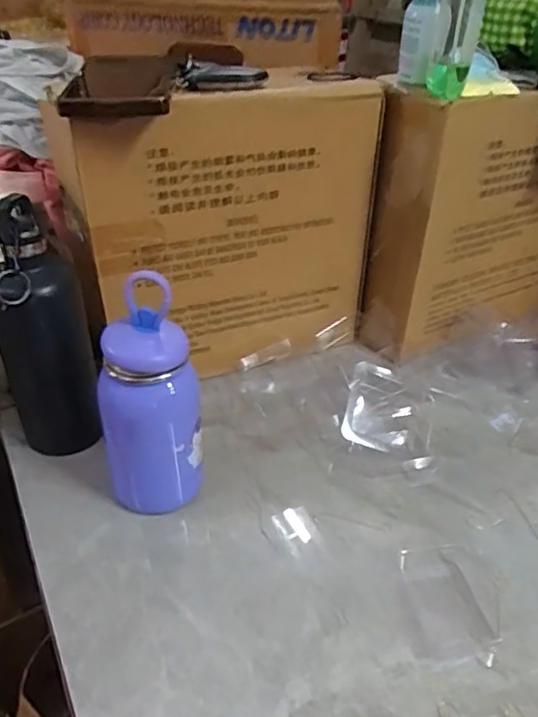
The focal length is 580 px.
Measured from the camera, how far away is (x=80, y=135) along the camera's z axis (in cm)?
45.5

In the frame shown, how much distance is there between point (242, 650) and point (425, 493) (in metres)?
0.209

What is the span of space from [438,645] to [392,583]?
5.4 centimetres

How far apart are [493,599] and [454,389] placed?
247 mm

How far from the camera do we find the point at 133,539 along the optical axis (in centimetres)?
44.6

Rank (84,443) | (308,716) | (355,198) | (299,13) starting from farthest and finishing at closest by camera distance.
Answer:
(299,13), (355,198), (84,443), (308,716)

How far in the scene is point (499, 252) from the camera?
2.123 ft

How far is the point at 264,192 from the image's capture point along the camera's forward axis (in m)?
0.544

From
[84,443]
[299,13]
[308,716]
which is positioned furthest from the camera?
[299,13]

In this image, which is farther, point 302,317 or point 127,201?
point 302,317

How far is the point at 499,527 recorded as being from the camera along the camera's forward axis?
46.8cm

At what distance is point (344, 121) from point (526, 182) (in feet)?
0.709

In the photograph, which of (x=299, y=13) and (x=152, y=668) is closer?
(x=152, y=668)

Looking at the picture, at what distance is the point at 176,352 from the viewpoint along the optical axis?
407 mm

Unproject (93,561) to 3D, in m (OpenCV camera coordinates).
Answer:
(-0.130, 0.153, 0.429)

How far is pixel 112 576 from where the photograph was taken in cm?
41.8

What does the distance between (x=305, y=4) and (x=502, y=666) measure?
2.255ft

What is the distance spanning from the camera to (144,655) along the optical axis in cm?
36.9

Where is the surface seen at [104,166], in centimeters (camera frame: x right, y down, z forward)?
(-12.9, -15.0, 47.1)

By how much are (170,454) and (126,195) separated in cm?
21.9

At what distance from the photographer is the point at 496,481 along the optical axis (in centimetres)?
50.8

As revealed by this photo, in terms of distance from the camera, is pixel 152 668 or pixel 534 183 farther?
pixel 534 183

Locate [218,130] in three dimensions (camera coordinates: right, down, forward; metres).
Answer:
(-0.041, -0.188, 0.493)
